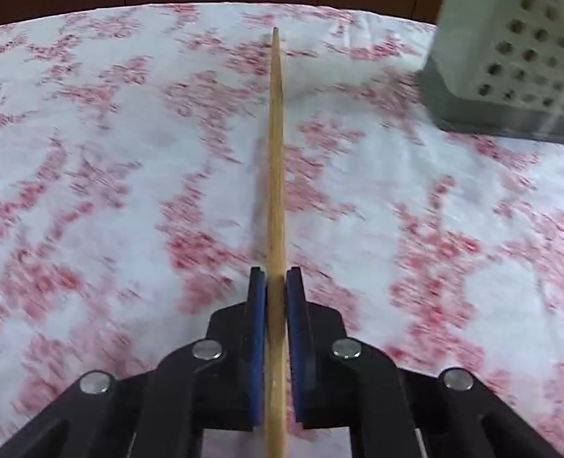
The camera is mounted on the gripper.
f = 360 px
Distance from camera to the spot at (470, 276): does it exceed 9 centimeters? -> Yes
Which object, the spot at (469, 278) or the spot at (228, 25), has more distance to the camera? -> The spot at (228, 25)
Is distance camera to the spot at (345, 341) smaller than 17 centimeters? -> Yes
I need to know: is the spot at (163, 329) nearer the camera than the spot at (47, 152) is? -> Yes
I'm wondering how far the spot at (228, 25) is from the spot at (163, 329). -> 21.1 centimeters
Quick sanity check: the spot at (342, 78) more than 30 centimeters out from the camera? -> No
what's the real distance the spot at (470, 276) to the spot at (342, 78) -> 13.4 centimeters
